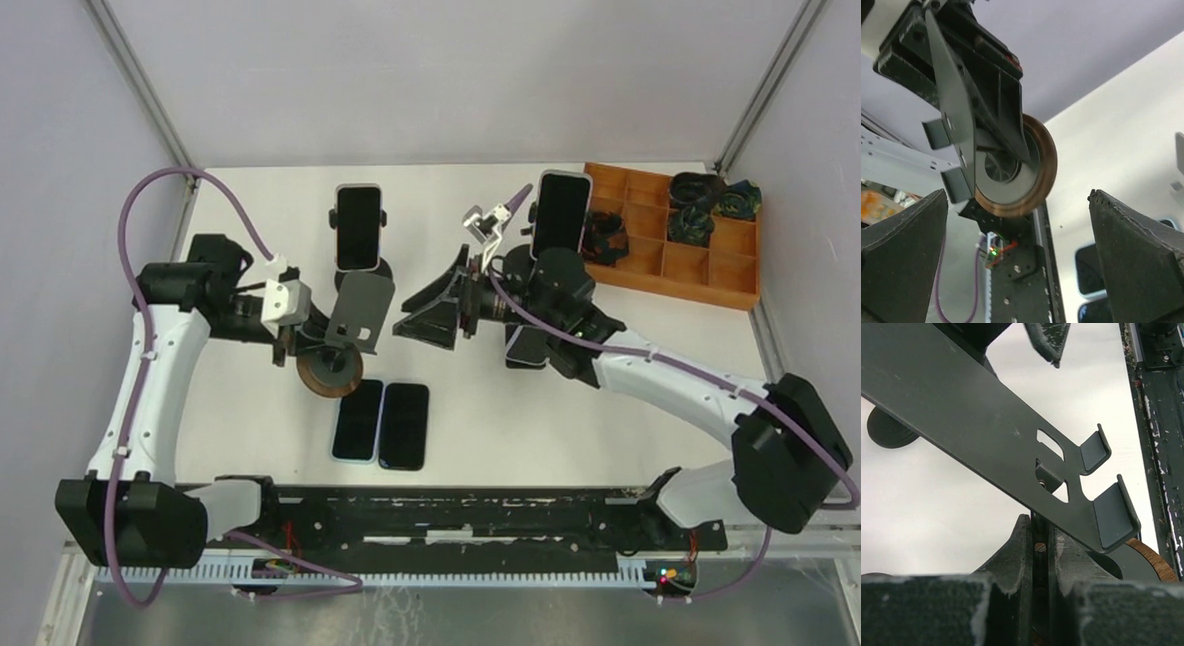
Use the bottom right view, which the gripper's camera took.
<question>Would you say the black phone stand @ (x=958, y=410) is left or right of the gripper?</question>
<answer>Left</answer>
